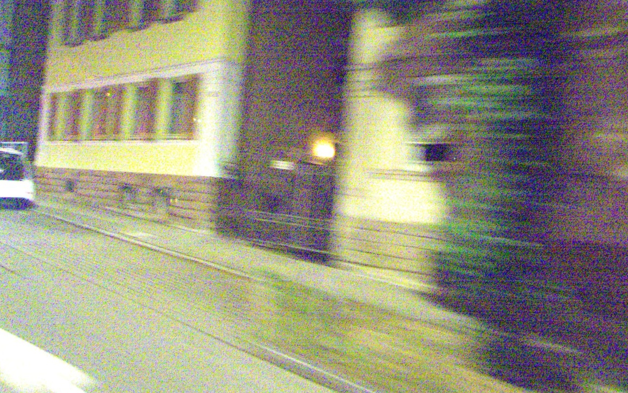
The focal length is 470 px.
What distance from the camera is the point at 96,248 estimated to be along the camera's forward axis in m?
8.73

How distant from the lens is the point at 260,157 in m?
12.1

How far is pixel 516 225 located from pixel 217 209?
8360 millimetres

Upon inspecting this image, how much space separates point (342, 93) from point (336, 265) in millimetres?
7715

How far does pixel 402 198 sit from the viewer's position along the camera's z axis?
7816mm

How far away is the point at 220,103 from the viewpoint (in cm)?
1106

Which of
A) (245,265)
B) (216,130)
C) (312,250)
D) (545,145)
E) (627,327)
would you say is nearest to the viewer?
(545,145)

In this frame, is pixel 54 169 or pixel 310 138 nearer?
pixel 310 138

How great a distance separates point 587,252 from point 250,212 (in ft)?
21.9

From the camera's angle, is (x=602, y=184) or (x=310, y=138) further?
(x=310, y=138)

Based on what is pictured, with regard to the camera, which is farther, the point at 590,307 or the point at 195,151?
the point at 195,151

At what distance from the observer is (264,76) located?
1208cm

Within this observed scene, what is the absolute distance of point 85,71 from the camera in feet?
49.8

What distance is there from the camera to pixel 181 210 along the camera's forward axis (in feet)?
38.1

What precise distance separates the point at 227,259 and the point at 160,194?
15.7ft

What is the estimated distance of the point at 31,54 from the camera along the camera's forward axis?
69.1ft

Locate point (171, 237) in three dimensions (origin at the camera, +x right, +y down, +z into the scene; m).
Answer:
(-3.07, 0.85, 10.42)

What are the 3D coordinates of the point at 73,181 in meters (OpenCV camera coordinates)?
(-7.47, -0.44, 15.21)

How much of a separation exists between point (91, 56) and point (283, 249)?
9.49 m

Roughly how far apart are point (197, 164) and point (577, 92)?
9179mm

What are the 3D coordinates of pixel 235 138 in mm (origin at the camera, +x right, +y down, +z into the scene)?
(-1875, -1349, 11414)

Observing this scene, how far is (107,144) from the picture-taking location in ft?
46.2

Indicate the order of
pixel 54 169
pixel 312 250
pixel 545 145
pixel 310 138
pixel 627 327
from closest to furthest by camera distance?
pixel 545 145 → pixel 627 327 → pixel 312 250 → pixel 310 138 → pixel 54 169
